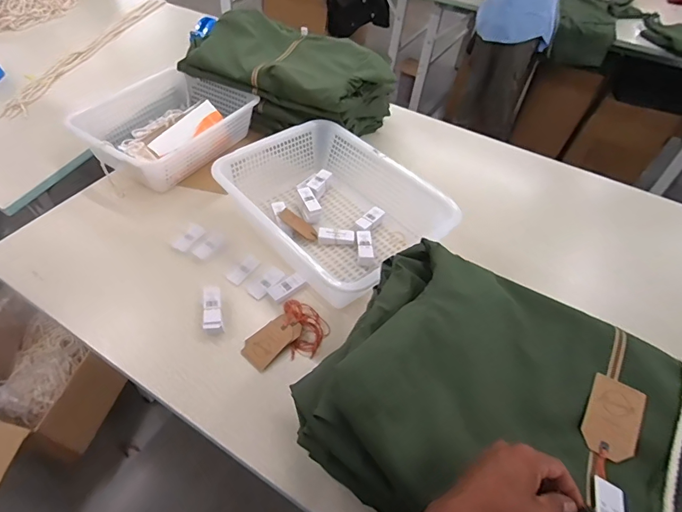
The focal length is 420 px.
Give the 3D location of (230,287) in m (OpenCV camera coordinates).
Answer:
(-0.233, 0.066, 0.852)

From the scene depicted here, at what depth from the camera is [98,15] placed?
1.48 meters

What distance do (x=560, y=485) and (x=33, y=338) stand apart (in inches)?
59.32

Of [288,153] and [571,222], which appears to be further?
[571,222]

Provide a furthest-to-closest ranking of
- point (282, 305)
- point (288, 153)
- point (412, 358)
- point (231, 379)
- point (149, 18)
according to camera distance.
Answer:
point (149, 18) → point (288, 153) → point (282, 305) → point (231, 379) → point (412, 358)

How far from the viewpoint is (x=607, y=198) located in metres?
1.28

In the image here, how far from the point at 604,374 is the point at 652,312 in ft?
2.11

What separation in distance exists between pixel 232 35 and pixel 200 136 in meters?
0.32

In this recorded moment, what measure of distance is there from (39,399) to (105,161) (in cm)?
78.4

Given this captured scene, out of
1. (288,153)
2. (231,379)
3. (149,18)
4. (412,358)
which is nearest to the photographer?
(412,358)

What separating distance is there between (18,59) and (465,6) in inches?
84.24

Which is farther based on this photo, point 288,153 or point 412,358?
point 288,153

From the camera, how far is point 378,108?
123.9 cm

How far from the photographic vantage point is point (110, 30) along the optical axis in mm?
1438

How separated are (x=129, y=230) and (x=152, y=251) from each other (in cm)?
9.3

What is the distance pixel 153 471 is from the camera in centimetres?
127.0

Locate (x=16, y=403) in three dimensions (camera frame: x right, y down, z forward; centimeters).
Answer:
(-97.0, 44.1, 114.8)

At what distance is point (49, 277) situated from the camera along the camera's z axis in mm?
802

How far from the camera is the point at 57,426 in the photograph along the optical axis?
107.4cm

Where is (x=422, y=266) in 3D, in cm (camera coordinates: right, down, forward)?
(12.5, 1.6, 66.6)

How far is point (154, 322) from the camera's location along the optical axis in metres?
0.78

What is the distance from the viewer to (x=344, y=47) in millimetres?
1174

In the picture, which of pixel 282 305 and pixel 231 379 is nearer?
pixel 231 379
